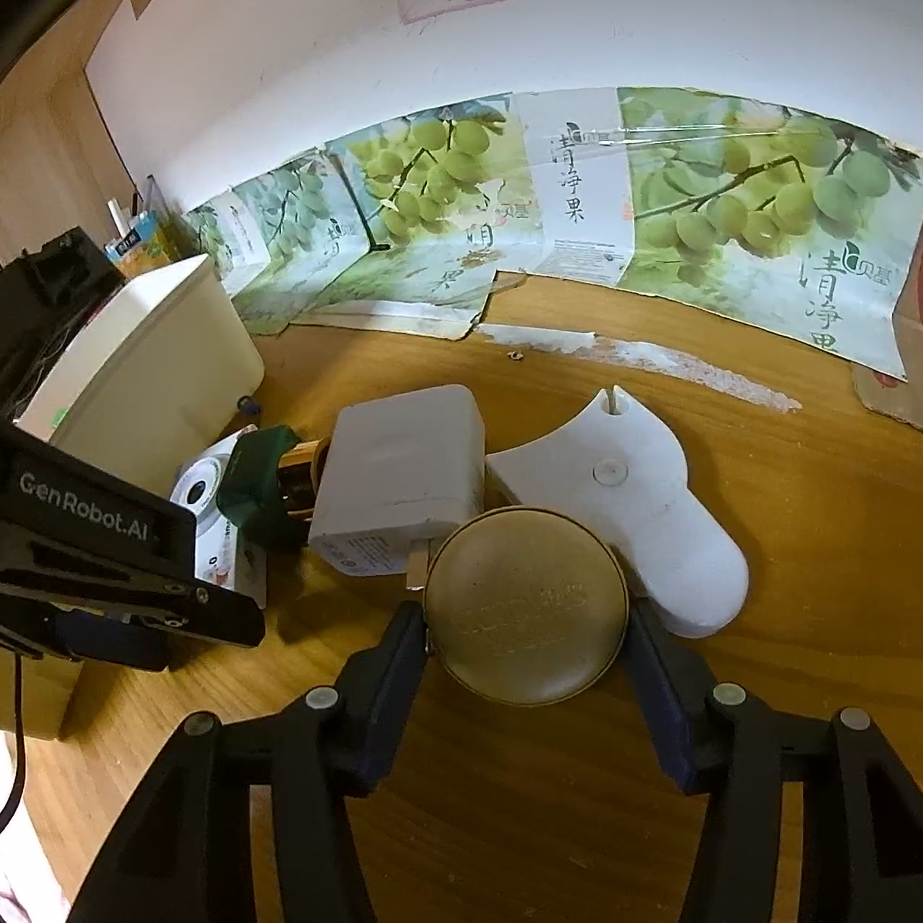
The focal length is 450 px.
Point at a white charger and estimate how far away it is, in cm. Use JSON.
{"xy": [401, 481], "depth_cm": 13.0}
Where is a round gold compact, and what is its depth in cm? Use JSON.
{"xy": [526, 598], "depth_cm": 10.6}
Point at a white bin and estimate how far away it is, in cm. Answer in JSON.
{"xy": [157, 422], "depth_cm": 16.7}
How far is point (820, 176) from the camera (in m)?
0.13
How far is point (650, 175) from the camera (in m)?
0.18
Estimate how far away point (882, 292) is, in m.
0.16
